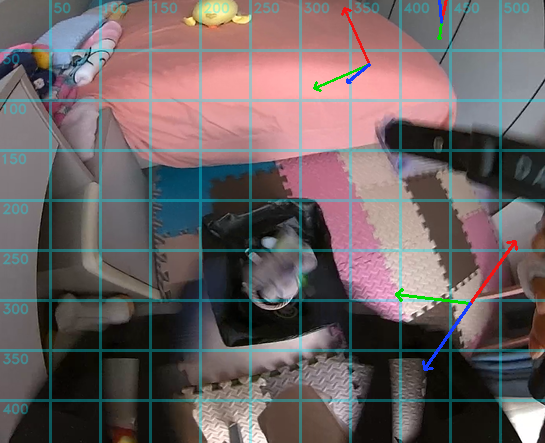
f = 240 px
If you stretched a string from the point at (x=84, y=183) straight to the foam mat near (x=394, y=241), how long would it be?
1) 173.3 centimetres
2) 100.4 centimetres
2) 100.4 centimetres
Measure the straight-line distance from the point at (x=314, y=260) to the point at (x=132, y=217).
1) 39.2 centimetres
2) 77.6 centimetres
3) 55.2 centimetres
3) 55.2 centimetres
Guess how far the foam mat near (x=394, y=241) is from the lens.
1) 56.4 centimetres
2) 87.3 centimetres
2) 87.3 centimetres
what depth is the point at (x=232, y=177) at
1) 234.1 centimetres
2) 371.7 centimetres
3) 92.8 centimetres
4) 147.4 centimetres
3) 92.8 centimetres
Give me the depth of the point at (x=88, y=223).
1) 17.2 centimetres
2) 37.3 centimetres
2) 37.3 centimetres
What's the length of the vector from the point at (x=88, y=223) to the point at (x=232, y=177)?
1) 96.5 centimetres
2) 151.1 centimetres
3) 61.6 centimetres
3) 61.6 centimetres
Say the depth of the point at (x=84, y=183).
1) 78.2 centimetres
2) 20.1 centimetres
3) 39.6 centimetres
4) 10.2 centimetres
3) 39.6 centimetres
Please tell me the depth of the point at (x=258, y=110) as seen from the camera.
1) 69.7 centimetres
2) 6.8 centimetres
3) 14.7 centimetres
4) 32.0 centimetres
1) 69.7 centimetres
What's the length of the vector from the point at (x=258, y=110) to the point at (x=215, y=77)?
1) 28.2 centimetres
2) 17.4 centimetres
2) 17.4 centimetres
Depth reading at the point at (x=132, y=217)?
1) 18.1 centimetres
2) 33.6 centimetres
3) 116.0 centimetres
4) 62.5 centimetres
4) 62.5 centimetres
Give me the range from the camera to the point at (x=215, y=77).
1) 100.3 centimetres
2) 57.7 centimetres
2) 57.7 centimetres
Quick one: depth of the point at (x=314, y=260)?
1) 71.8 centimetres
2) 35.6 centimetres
1) 71.8 centimetres
